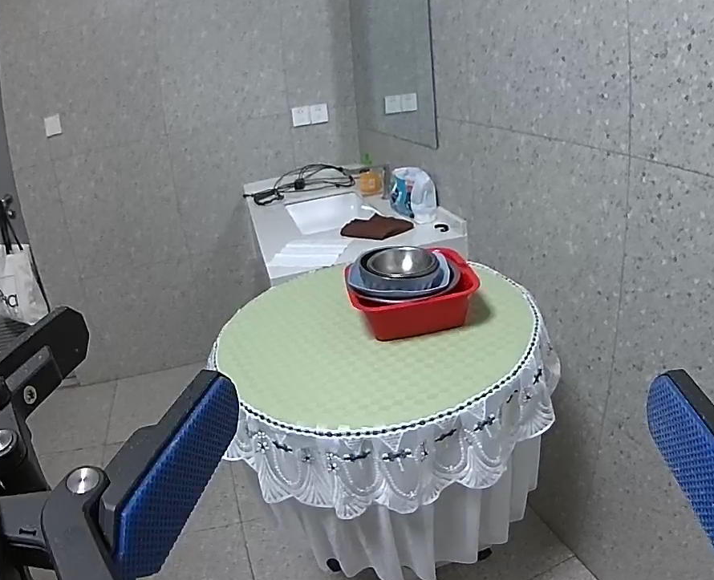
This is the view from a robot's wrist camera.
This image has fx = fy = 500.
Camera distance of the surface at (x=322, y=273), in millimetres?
approximately 1100 mm
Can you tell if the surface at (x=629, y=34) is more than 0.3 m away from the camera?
yes
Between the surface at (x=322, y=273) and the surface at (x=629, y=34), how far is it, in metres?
approximately 0.787 m
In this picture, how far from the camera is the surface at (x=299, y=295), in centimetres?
approximately 101.5 cm
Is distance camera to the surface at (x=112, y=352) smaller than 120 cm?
no
